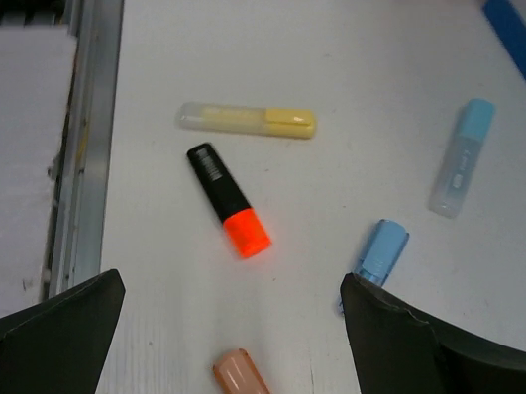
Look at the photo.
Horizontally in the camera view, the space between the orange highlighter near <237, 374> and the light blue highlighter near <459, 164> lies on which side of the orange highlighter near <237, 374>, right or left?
Right
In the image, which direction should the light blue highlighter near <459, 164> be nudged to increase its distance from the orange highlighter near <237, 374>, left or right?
Right
